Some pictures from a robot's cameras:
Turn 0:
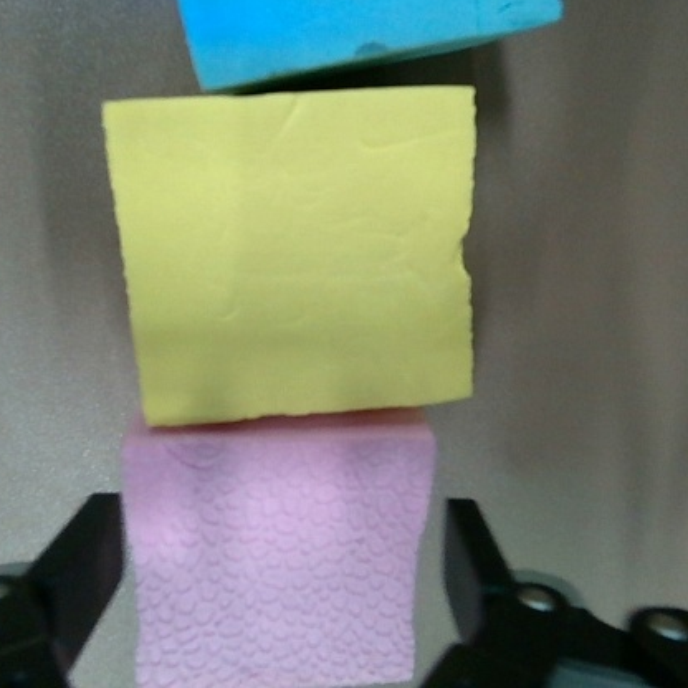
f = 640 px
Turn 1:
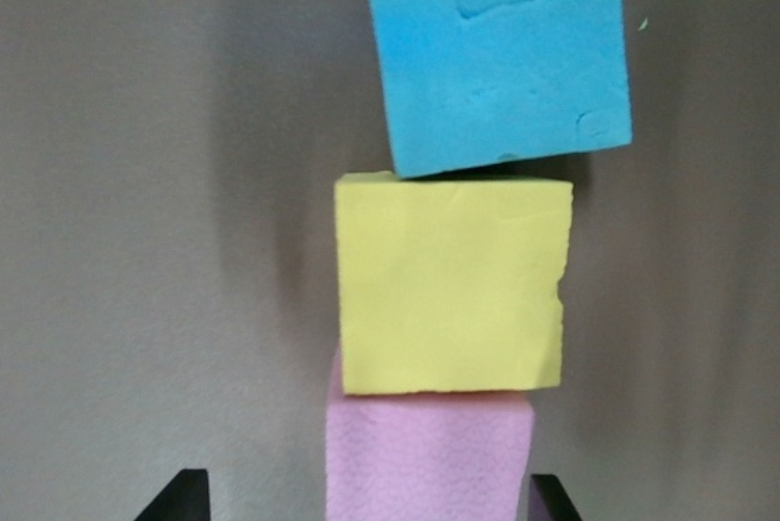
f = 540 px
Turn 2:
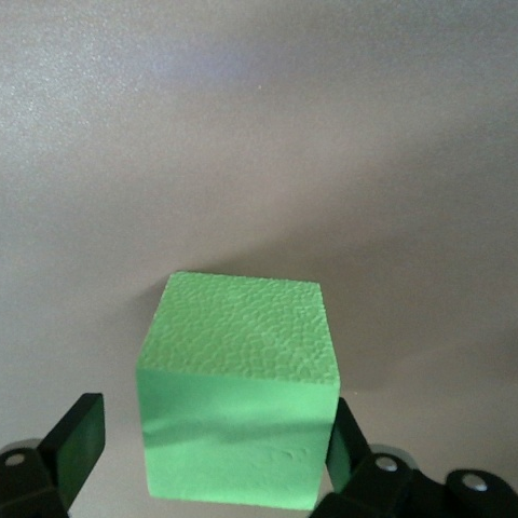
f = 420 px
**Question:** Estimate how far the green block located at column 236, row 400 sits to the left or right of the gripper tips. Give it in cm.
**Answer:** 0.9 right

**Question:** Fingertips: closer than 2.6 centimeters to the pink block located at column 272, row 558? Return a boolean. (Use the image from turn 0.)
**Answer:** false

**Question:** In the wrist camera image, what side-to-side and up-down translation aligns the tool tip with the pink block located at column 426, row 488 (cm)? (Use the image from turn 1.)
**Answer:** 1.7 right / 0.6 up

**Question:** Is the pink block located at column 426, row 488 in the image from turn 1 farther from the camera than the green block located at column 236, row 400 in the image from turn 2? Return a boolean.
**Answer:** true

